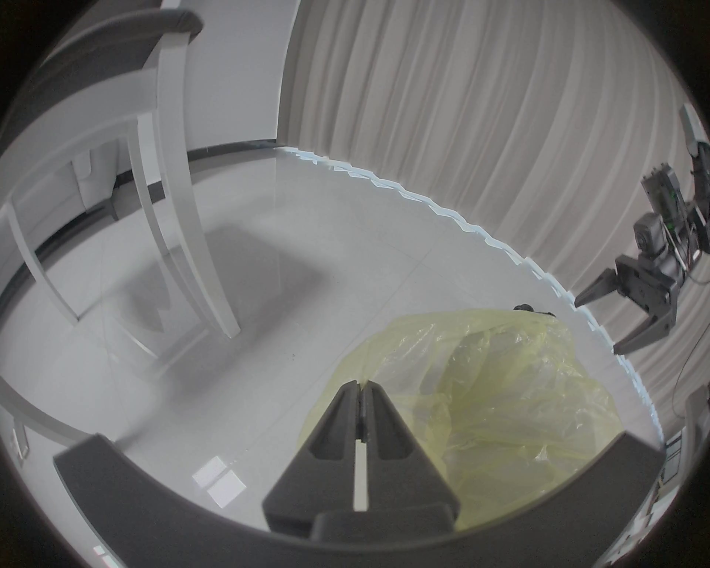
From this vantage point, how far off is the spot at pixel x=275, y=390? 27.5 centimeters
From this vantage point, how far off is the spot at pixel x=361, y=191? 100.9 centimeters
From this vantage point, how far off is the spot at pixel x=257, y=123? 125.2 centimeters
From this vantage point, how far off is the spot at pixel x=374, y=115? 100.3 centimeters
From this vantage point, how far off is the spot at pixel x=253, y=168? 102.1 centimeters
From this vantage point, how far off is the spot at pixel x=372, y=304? 45.1 centimeters
